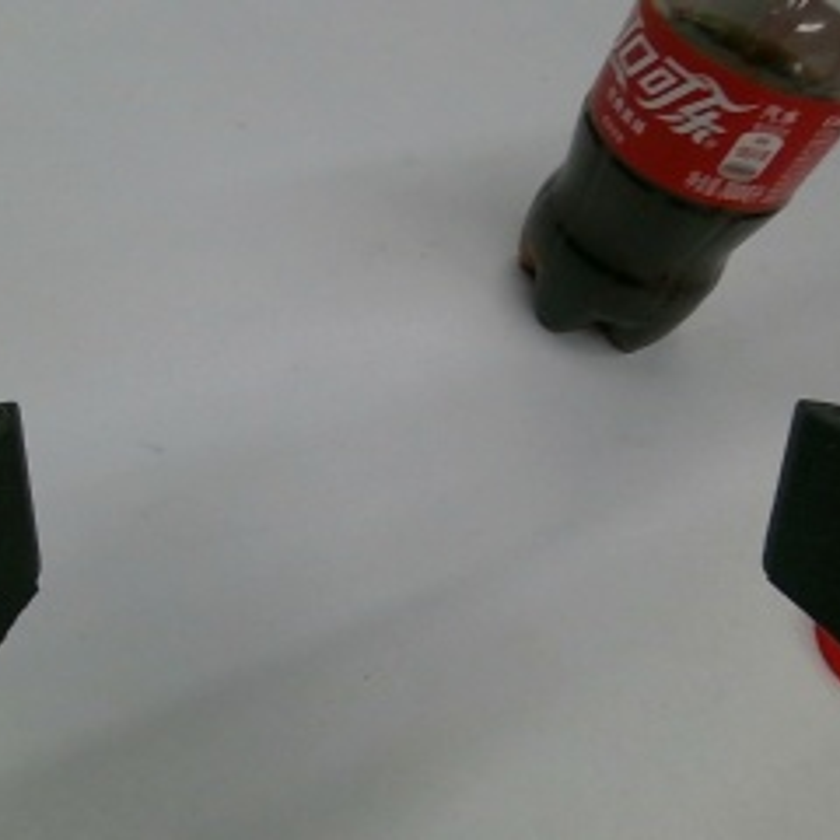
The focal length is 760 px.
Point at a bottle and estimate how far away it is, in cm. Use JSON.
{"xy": [740, 78], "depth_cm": 17.0}
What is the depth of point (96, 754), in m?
0.160
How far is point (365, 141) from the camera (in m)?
0.286
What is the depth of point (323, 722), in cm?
17.2
